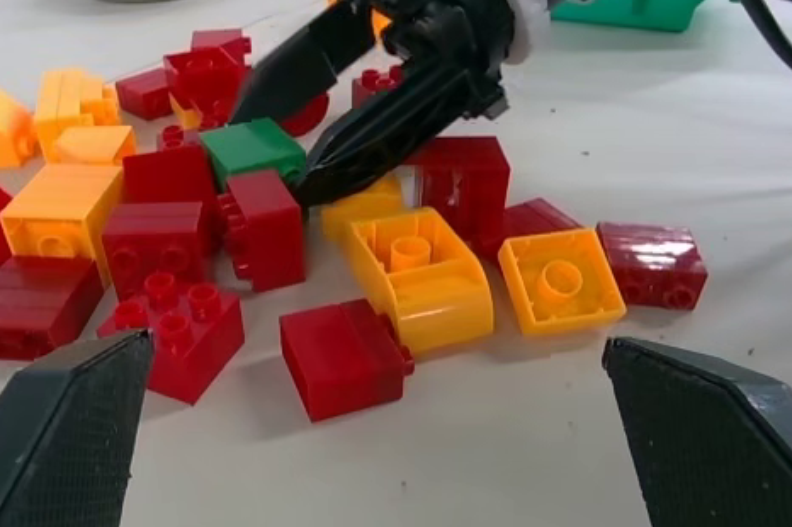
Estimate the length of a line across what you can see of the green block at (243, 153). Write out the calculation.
Real span ≈ 3.6 cm
Opposite edges: (210, 157), (303, 148)
Span in the image = √((303 - 210)² + (157 - 148)²) = 93 px
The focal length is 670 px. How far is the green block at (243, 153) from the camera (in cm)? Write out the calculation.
Depth = focal length · real span / span in the image = 670 · 3.6 / 93 = 25.9 cm
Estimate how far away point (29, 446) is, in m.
0.07
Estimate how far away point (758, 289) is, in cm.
24.0
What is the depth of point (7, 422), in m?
0.07
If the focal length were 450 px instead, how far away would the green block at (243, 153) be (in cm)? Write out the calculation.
Depth = focal length · real span / span in the image = 450 · 3.6 / 93 = 17.4 cm
